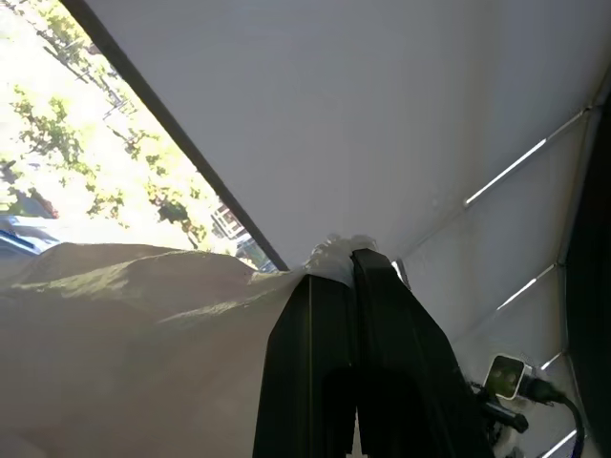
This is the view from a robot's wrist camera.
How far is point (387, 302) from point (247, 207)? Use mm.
Roughly 879 mm in a straight line.
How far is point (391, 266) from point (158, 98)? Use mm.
Roughly 772 mm in a straight line.
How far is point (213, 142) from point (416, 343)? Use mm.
Roughly 818 mm in a straight line.
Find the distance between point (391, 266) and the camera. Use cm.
8.6 cm, roughly.
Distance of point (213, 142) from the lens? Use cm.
82.3 cm from the camera.
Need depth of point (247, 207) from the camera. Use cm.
Approximately 93.5 cm.
